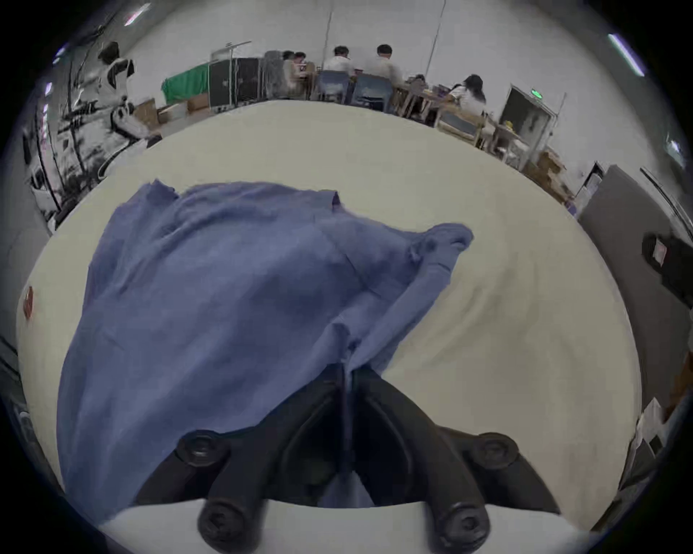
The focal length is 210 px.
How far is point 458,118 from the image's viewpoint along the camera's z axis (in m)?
1.665

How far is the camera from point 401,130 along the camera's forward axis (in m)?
0.565

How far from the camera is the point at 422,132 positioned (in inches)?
24.56

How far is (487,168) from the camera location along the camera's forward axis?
0.514m

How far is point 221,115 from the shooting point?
56.1 centimetres

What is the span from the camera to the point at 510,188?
44.7 centimetres

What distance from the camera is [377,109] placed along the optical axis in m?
2.328

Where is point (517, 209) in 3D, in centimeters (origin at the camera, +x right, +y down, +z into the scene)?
(38.7, -15.5, 34.4)

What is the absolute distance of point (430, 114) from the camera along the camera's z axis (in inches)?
119.74

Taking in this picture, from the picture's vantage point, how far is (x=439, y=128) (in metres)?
1.853
